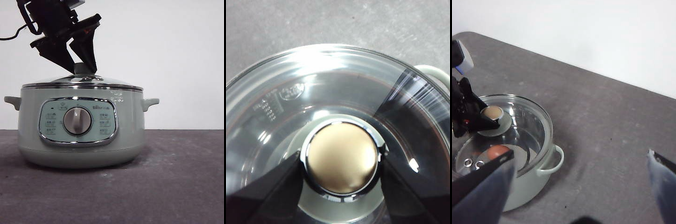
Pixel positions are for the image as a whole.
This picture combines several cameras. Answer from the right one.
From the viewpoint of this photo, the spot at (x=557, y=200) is 55.3 centimeters away.
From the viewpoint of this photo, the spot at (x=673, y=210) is 9.8 centimeters away.
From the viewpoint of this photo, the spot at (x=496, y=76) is 85.9 centimeters away.
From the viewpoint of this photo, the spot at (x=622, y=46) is 79.2 centimeters away.
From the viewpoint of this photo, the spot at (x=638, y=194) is 57.0 centimeters away.
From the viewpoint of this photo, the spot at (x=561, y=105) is 77.4 centimeters away.
